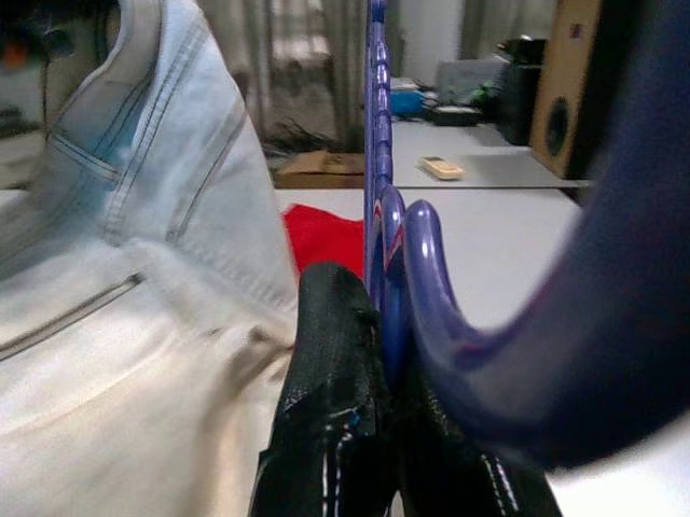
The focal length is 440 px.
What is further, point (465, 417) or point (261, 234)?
point (261, 234)

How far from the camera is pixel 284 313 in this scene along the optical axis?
0.891ft

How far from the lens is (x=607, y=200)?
0.167 feet

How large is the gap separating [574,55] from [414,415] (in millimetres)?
905

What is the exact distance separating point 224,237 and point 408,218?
0.22 metres

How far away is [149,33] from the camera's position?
0.26 meters

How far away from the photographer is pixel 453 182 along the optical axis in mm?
816

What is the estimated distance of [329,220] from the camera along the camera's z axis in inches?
24.48

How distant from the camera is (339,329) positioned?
0.07 meters

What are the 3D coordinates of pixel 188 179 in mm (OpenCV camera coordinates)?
(-96, -48, 273)

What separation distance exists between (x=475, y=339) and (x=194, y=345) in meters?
0.20

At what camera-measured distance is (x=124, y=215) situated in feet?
0.95

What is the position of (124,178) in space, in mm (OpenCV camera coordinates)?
(-142, -51, 284)

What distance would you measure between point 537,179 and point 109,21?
0.75 meters

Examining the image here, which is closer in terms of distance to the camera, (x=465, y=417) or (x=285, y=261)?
(x=465, y=417)

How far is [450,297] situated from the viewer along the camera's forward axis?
0.07 meters
